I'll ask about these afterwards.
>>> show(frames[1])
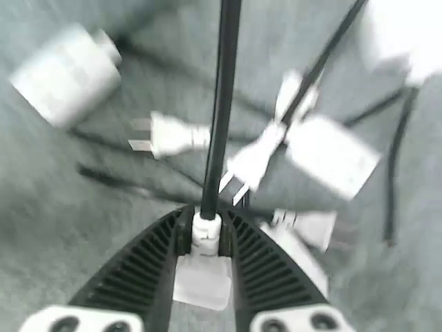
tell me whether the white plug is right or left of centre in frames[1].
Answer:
left
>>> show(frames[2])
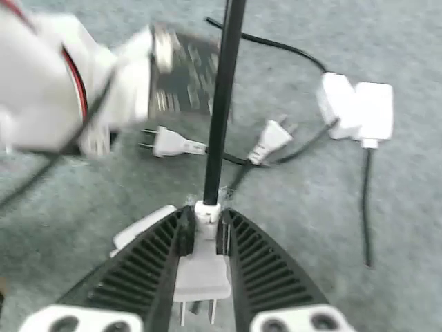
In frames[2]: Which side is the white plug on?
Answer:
right
